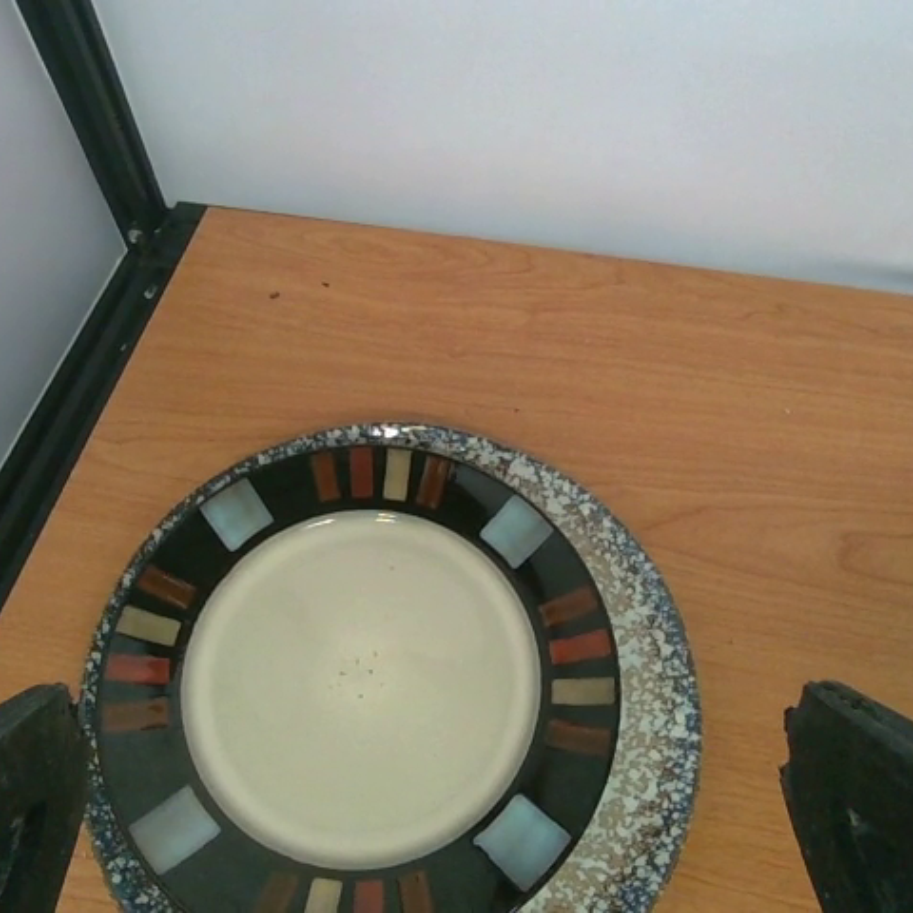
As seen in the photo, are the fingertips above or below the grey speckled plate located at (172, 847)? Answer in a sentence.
The fingertips appear above the grey speckled plate located at (172, 847) in the photo.
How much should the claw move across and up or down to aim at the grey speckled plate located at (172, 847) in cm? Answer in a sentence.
Pointing the fingers straight at the grey speckled plate calls for a shift of 9.9 centimetres left and 18.4 centimetres down.
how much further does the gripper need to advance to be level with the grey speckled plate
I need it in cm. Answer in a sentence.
Looking down the gripper's axis, the fingertips are behind the grey speckled plate by 12.3 centimetres.
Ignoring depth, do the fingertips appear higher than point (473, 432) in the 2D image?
No.
